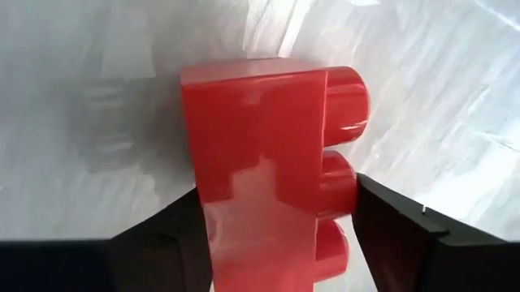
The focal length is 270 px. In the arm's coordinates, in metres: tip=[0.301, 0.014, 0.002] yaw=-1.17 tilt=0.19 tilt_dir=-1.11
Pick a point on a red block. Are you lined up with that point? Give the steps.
Red block: pixel (260, 162)
Going straight down, the gripper lands at: (283, 192)
Error right in the picture: about -0.013 m
Error up in the picture: about 0.021 m
Picture right, in the arm's axes = (cos(yaw), sin(yaw)) = (cos(-1.17), sin(-1.17)) = (0.390, -0.921)
Picture up, in the arm's axes = (-sin(yaw), cos(yaw)) = (0.921, 0.390)
Move = error right * picture right + error up * picture up = -0.013 * (0.390, -0.921) + 0.021 * (0.921, 0.390) = (0.014, 0.020) m
New position = tip + move = (0.301, 0.014) + (0.014, 0.020) = (0.315, 0.034) m
Distance to move = sqrt(0.014^2 + 0.020^2) = 0.024 m
Lined up (within 0.02 m)? 0.024 >= 0.02, so no
